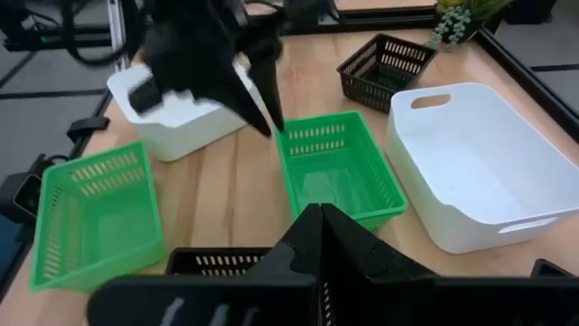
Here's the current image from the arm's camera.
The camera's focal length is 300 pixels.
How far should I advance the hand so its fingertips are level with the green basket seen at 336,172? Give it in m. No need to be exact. Around 0.25 m
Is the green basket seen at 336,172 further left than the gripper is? No
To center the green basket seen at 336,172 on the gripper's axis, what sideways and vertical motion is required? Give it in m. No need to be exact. Right by 0.05 m / down by 0.09 m
